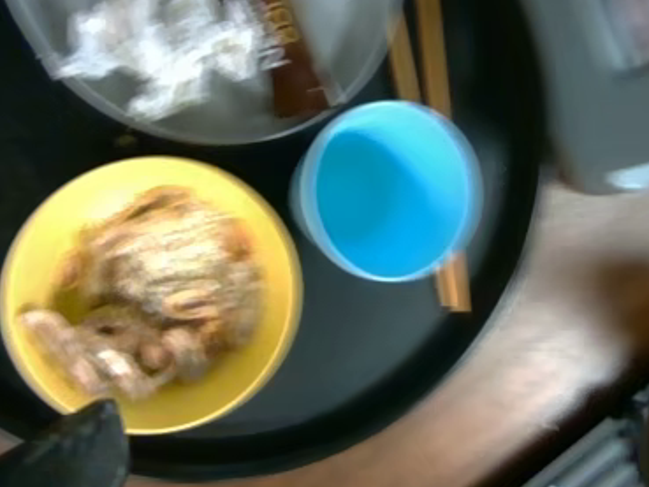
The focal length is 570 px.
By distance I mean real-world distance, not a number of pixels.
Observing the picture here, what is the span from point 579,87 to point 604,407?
0.222 metres

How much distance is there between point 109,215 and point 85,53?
75 millimetres

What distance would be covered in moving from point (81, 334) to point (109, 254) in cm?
4.2

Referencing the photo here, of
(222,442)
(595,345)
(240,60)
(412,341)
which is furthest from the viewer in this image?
(595,345)

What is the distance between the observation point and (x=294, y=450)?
0.316 meters

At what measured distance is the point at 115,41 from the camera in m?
0.259

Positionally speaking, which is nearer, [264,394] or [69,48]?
[69,48]

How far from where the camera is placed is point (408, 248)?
0.276 metres

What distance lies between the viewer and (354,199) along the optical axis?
12.77 inches

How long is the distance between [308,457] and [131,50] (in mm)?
223

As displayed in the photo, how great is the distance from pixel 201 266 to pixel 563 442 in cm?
26.9

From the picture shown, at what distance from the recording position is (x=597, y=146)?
13.05 inches

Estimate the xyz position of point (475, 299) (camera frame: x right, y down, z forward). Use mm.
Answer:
(93, 34, 343)

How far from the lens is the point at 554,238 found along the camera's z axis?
36.6cm

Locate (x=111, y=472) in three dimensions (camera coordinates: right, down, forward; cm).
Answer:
(-3.3, 3.6, 9.5)

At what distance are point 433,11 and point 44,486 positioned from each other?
321 mm

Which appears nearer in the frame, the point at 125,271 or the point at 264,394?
the point at 125,271

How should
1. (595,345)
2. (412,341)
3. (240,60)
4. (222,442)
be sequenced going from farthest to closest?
(595,345) → (412,341) → (222,442) → (240,60)

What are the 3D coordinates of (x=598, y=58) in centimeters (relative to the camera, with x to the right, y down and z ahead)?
(15.4, -10.4, 30.2)

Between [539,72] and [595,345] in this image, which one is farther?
[595,345]

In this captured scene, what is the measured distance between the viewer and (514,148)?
1.142 feet

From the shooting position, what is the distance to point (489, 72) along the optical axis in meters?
0.343

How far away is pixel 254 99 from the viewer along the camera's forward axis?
0.959ft
